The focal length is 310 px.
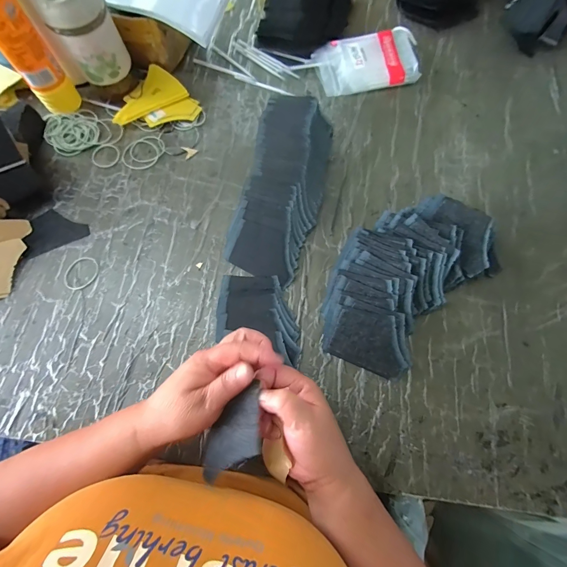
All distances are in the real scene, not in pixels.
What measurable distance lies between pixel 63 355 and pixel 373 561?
1.319 ft

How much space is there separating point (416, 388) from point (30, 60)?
2.185 feet

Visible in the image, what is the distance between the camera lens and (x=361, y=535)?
0.255 m

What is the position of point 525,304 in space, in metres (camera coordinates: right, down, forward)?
(0.333, 0.029, 0.419)

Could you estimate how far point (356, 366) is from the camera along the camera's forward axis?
39.3cm

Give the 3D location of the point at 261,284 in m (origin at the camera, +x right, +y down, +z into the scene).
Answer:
(-0.030, 0.002, 0.418)

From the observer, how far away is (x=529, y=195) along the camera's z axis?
46.4 cm

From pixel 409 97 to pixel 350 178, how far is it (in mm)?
198

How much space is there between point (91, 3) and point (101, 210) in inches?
10.13

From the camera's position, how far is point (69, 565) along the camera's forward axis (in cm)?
18.0

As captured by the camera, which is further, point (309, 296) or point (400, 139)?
point (400, 139)

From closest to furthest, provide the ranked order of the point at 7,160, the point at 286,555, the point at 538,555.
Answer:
the point at 286,555 < the point at 7,160 < the point at 538,555

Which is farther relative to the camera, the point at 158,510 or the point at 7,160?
the point at 7,160

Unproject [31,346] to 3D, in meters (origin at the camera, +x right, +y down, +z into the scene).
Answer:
(-0.321, 0.081, 0.390)

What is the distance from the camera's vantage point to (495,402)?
15.03 inches

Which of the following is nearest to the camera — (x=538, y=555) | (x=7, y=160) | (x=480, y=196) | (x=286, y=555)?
(x=286, y=555)

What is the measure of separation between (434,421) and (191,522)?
0.963ft

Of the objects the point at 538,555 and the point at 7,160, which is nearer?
the point at 7,160

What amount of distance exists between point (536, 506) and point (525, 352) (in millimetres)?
174

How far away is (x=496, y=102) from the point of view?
0.516 meters

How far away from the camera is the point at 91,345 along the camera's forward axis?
0.393m

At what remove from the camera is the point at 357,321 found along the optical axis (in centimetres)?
38.7

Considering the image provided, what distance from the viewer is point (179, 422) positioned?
260 mm
